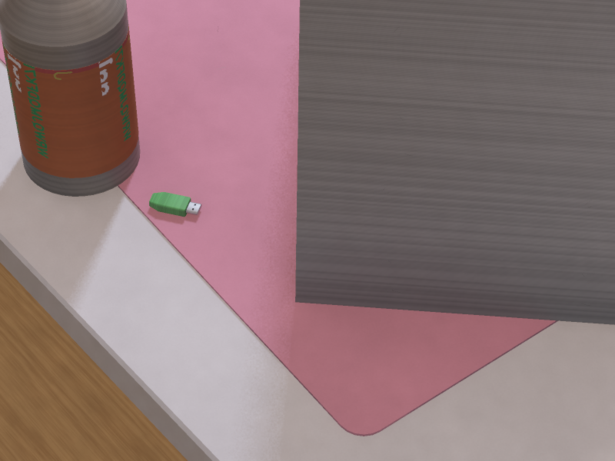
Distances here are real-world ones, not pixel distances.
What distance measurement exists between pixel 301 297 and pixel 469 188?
122 millimetres

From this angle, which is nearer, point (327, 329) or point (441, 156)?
point (441, 156)

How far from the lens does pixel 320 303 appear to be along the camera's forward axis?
0.794 m

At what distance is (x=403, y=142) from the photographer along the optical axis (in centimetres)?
70.3

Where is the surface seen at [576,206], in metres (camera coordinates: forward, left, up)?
(0.725, -0.132, 0.012)

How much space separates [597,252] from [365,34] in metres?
0.180

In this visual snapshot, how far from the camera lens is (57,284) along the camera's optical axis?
803 mm

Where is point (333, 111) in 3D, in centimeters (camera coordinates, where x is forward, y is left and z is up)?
(69.3, -1.2, 5.6)

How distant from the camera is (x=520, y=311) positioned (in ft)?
2.577

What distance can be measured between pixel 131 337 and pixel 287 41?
0.258 meters

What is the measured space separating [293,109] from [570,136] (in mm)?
249

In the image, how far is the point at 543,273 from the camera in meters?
0.762

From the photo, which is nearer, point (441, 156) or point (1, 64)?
point (441, 156)

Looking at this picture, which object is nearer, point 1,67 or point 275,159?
point 275,159

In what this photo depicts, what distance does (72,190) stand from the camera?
84.4cm

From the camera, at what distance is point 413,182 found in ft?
2.369

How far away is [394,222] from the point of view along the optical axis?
0.744 metres
